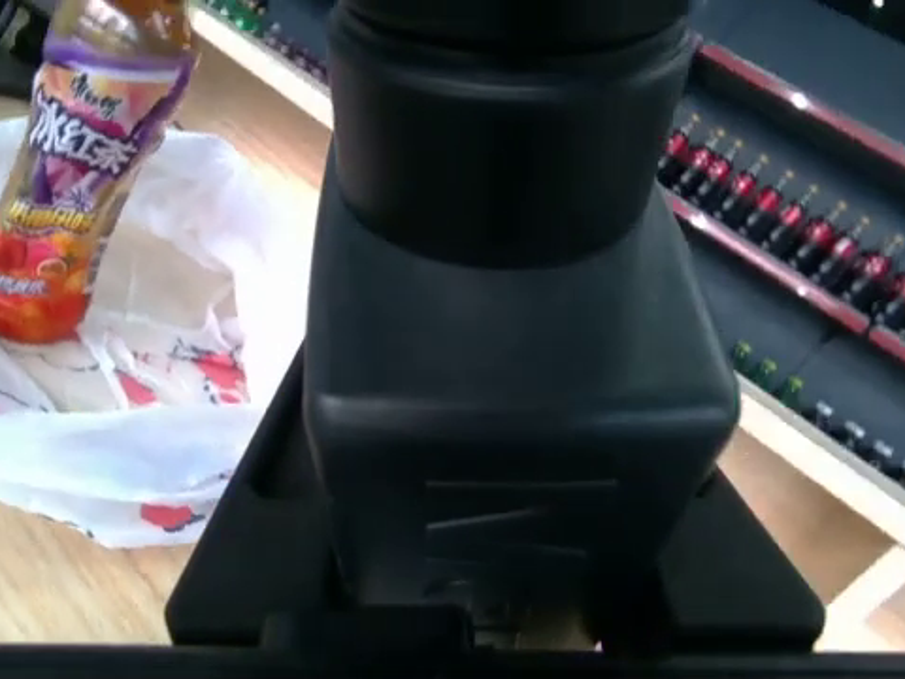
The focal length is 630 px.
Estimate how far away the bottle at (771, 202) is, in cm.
145.4
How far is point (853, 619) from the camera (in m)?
0.387
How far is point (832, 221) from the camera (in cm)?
139.7
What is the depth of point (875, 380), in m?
1.368
